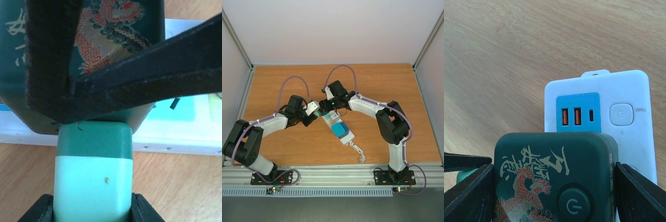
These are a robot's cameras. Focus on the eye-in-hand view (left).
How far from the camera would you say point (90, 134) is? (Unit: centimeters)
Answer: About 8.4 cm.
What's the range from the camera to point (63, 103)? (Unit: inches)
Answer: Looks like 2.5 in.
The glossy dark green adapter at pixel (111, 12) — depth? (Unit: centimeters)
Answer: It's about 7.7 cm away.
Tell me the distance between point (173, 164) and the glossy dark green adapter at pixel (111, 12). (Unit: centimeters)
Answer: 10.7 cm
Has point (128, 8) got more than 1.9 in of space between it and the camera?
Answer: Yes.
